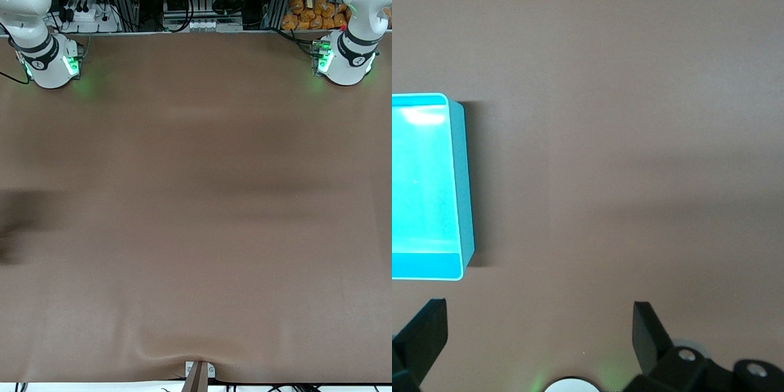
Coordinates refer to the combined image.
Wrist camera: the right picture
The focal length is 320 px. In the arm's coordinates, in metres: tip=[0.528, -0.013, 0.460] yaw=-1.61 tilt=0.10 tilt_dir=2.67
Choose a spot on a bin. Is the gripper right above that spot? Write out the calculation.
Bin: at (459, 197)
Where the gripper would land: (564, 188)
Gap right in the picture ≈ -0.184 m
Gap up in the picture ≈ -0.002 m
Picture right, in the arm's axes = (cos(yaw), sin(yaw)) = (cos(-1.61), sin(-1.61)) = (-0.039, -0.999)
Picture up, in the arm's axes = (-sin(yaw), cos(yaw)) = (0.999, -0.039)
Move = gap right × picture right + gap up × picture up = -0.184 × (-0.039, -0.999) + (-0.002) × (0.999, -0.039) = (0.005, 0.184) m
Target = tip + move = (0.528, -0.013) + (0.005, 0.184) = (0.533, 0.171) m
Distance to move = √(0.005² + 0.184²) = 0.184 m
Lined up (within 0.02 m)? 0.184 ≥ 0.02, so no
